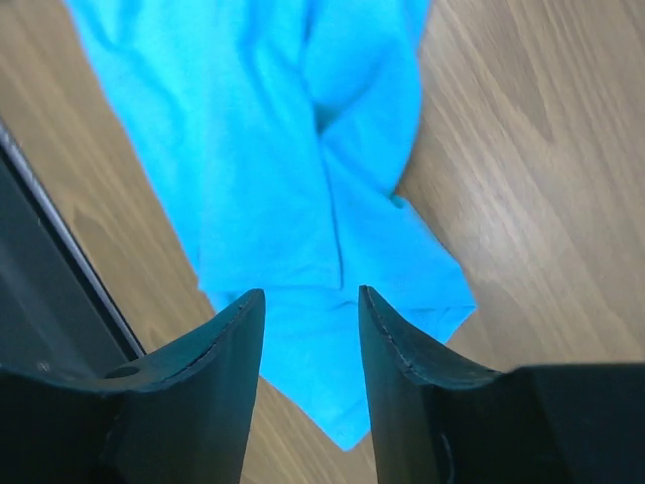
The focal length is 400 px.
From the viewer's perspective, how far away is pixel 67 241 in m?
0.307

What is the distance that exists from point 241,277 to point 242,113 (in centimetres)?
9.9

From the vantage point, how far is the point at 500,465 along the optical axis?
35mm

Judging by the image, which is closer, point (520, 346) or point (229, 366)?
point (229, 366)

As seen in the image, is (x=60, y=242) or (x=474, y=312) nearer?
(x=474, y=312)

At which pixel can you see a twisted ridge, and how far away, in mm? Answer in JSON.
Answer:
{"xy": [325, 121], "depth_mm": 229}

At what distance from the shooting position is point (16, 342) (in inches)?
13.58

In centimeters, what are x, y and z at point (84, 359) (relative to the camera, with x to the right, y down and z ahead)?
(-20.3, 9.6, 33.3)

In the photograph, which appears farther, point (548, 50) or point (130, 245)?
point (130, 245)

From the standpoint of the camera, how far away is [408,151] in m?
0.226

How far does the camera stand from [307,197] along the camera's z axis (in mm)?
232

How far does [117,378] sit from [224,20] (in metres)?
0.212

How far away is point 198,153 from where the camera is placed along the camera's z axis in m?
0.261

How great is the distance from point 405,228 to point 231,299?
130 millimetres

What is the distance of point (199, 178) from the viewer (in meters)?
0.265

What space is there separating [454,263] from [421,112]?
0.300 ft

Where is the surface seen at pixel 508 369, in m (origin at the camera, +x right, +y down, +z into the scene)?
(0.120, 0.081, 0.259)

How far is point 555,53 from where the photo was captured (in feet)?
0.689
